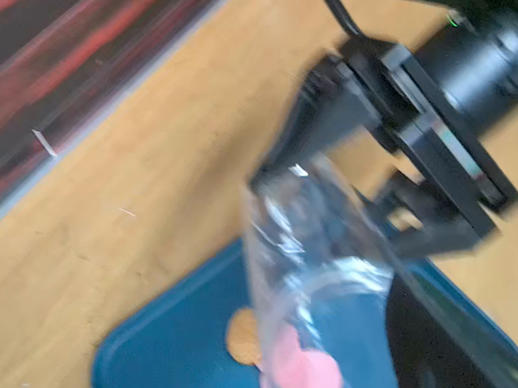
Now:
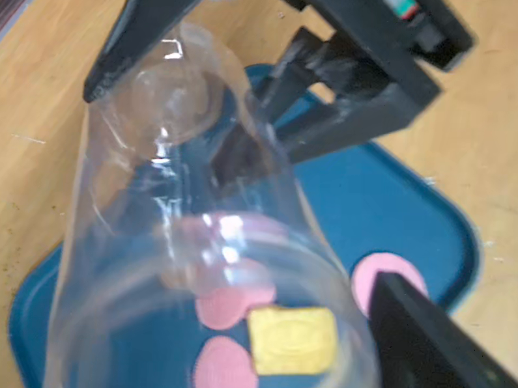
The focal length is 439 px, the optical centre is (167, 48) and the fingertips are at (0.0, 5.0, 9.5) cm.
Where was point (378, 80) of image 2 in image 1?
[453, 214]
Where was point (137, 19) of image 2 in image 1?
[294, 146]
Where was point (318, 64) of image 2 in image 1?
[409, 198]
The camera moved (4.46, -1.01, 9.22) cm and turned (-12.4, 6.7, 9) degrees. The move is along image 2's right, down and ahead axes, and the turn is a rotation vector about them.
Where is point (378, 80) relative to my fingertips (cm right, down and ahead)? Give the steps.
Same point in image 1: (453, 214)
Lens distortion: small, but non-square pixels can throw off triangulation
Depth by eye ≈ 14.4 cm
Right of the camera = (x - centre x) × depth / focal length = (378 - 167) × 14.4 / 439 = 6.9 cm
Down from the camera = (y - centre y) × depth / focal length = (80 - 48) × 14.4 / 439 = 1.0 cm
Offset = (right, down, depth) - fingertips = (6.9, 1.0, 14.4) - (0.0, 5.0, 9.5) = (6.9, -4.0, 4.9) cm
Between the fingers? no
